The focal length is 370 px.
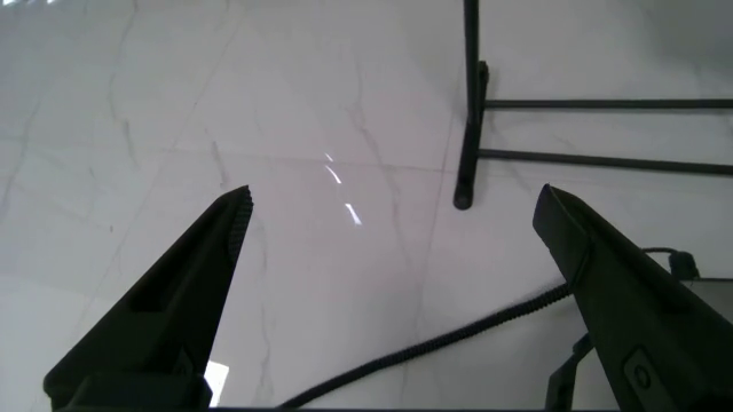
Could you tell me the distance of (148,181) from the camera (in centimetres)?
106.7

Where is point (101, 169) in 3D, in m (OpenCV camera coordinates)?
(-0.807, -0.113, 1.132)

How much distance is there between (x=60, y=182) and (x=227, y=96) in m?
0.59

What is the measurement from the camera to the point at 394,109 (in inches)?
38.71

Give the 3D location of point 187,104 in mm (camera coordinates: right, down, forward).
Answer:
(-561, -324, 1175)

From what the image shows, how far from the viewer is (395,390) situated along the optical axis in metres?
0.69

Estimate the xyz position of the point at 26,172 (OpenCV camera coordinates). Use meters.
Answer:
(-1.106, -0.113, 1.207)

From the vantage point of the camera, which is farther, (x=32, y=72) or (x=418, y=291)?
(x=32, y=72)

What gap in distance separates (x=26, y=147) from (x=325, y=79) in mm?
1075

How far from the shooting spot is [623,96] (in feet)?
2.78

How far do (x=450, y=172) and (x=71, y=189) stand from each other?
1.12m

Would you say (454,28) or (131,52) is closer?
(454,28)

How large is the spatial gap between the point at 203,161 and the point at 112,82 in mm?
606

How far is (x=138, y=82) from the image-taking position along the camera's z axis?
50.54 inches

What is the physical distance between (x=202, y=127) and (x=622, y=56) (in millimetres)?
1139

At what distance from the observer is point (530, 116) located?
2.887 feet

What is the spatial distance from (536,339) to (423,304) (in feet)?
0.70

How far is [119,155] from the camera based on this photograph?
1143 millimetres

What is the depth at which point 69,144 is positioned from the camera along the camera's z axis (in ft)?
4.00

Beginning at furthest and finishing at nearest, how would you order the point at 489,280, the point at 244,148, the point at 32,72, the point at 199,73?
the point at 32,72 → the point at 199,73 → the point at 244,148 → the point at 489,280

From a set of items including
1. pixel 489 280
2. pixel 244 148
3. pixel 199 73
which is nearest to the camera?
pixel 489 280

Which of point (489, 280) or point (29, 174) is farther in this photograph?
point (29, 174)

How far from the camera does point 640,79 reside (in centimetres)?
85.8
